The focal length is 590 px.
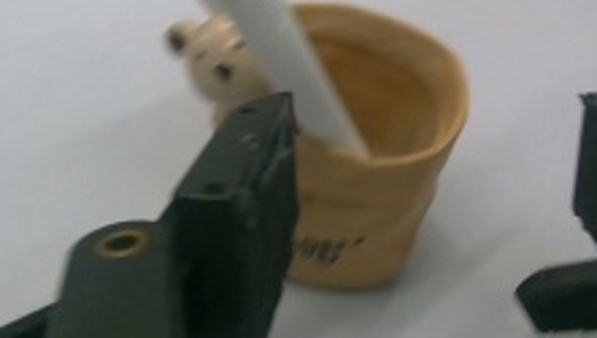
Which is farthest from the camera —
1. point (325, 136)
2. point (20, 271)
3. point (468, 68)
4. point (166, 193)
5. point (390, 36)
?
point (468, 68)

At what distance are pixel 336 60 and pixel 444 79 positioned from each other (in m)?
0.04

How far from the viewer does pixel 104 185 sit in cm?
24.4

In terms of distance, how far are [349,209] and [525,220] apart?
0.11 m

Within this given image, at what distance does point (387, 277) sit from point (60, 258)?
117 millimetres

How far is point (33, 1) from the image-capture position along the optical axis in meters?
0.31

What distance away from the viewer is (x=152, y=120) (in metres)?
0.27

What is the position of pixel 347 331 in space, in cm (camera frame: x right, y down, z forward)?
(1.8, 5.7, 21.0)

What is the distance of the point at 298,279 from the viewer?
0.21m

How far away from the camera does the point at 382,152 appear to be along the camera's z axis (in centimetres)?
22.2

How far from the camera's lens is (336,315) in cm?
21.4

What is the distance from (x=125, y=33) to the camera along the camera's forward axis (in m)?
0.30

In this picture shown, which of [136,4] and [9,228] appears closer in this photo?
[9,228]

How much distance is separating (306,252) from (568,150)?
0.497 feet

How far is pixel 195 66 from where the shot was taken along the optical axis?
6.00 inches

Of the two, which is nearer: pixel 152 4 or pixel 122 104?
pixel 122 104

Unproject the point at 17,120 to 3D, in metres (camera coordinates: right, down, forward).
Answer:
(-0.116, -0.021, 0.262)

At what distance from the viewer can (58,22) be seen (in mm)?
301

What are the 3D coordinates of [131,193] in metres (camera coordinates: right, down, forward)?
(-0.065, 0.009, 0.242)

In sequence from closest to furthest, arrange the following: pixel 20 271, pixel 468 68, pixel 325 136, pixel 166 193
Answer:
pixel 325 136, pixel 20 271, pixel 166 193, pixel 468 68

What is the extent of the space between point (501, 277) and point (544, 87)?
0.12 m

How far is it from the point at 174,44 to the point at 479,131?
0.540 feet

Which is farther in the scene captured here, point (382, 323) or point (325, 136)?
point (382, 323)
